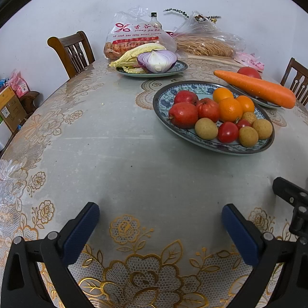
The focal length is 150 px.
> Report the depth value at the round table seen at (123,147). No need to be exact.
About 16 centimetres.
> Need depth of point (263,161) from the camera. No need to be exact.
About 14 centimetres.
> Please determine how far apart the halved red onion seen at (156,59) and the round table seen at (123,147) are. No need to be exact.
About 22 centimetres.
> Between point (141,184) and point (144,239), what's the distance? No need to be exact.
About 5 centimetres.
